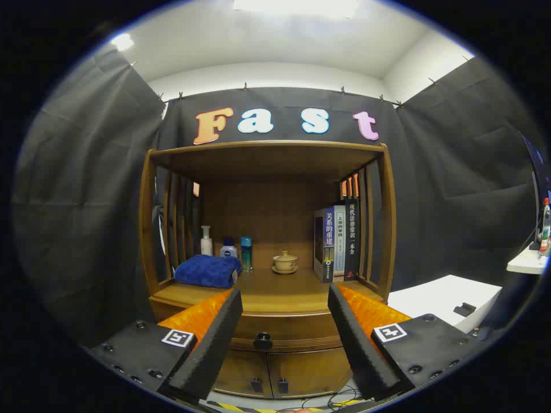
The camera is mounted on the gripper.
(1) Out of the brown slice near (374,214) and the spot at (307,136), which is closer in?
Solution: Not found
(2) Find a dark round knob. Give the pixel, then the depth in m.
Solution: (263,342), 0.294 m
(3) Looking at this photo, what's the depth of the spot at (319,265) (m)? Leave out the unit.
Solution: 0.556
(4) From where the camera sits, does the spot at (318,221) lie nearer than the spot at (426,205)?
Solution: Yep
(5) Give the pixel coordinates of a wooden cabinet.
Solution: (267,230)
(6) At which pixel can you see the folded blue towel, and how far away, in m?
Solution: (208,271), 0.471 m
